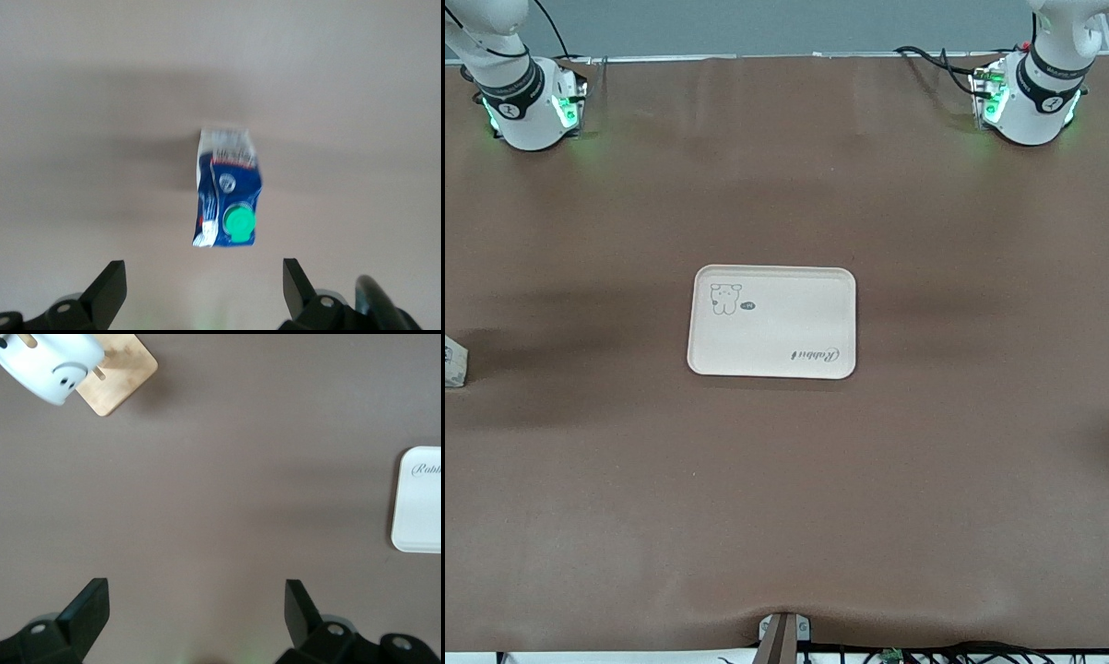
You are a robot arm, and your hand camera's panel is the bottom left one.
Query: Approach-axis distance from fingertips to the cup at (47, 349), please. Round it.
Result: Something like 0.15 m.
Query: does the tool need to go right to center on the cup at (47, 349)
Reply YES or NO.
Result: NO
